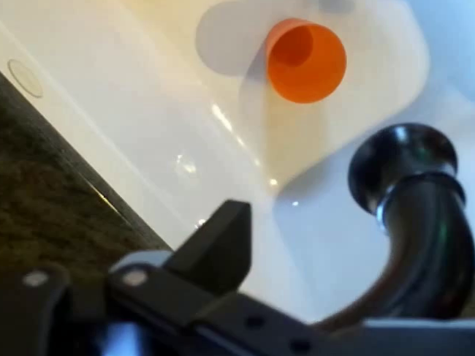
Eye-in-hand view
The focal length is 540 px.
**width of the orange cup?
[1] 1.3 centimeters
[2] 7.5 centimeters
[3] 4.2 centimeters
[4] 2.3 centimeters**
[2] 7.5 centimeters

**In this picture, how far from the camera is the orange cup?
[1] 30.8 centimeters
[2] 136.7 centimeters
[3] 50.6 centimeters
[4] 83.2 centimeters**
[3] 50.6 centimeters

